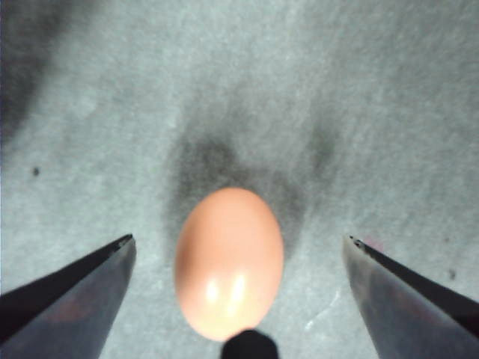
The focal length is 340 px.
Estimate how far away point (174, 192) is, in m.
0.158
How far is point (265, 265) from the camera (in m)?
0.126
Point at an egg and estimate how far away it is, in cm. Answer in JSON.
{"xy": [230, 257], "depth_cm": 12.2}
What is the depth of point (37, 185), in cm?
16.2
